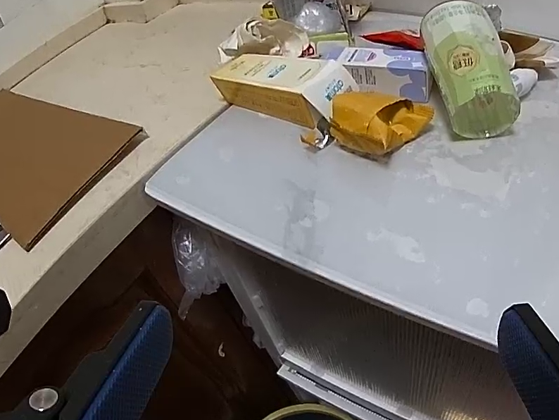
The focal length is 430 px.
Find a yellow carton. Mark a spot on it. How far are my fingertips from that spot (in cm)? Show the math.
Where the fingertips would meet: at (329, 313), depth: about 12.9 cm
Yellow carton: at (293, 90), depth: about 36.2 cm
Ahead = object depth - fingertip depth = 36.2 - 12.9 = 23.3 cm
Right of the fingertips: about -2.9 cm
Down from the fingertips: about -12.5 cm
Distance = sqrt(ahead^2 + right^2 + down^2) = sqrt(23.3^2 + (-2.9)^2 + (-12.5)^2) = 26.6 cm
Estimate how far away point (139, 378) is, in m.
0.088
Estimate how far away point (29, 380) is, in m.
0.326
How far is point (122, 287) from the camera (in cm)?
41.0
